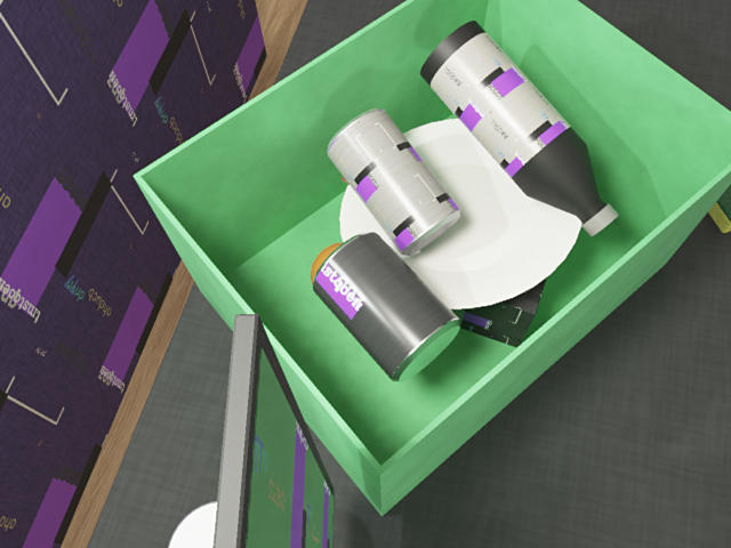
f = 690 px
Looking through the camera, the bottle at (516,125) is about 58.7 cm away.
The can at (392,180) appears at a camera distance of 58.8 cm.
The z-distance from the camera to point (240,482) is 20.6 cm.
